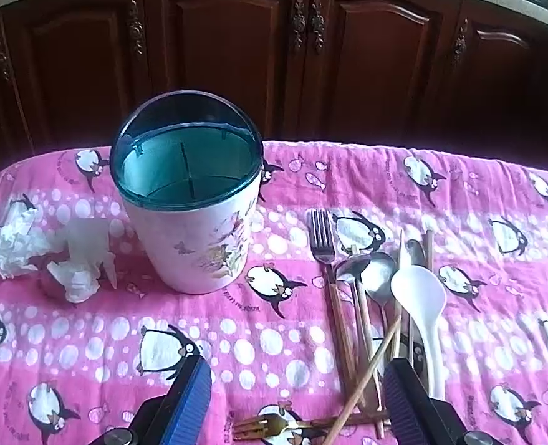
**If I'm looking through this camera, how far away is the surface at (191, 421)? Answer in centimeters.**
10 centimeters

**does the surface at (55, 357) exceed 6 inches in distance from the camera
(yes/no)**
yes

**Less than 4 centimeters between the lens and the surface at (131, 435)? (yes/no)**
no

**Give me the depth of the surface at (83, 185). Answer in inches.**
16 inches

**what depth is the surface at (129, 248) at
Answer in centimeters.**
37 centimeters

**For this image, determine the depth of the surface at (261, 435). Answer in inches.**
9 inches

